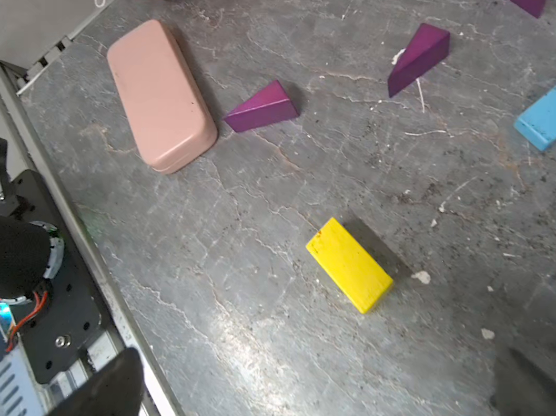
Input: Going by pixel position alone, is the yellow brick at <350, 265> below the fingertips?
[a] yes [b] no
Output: [b] no
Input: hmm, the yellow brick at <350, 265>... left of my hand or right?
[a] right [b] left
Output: [a] right
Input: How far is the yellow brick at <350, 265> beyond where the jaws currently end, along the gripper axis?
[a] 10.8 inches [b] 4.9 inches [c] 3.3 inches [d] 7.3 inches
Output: [b] 4.9 inches
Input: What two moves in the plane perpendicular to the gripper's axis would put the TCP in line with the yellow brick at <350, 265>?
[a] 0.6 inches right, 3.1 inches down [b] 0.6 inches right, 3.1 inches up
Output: [a] 0.6 inches right, 3.1 inches down
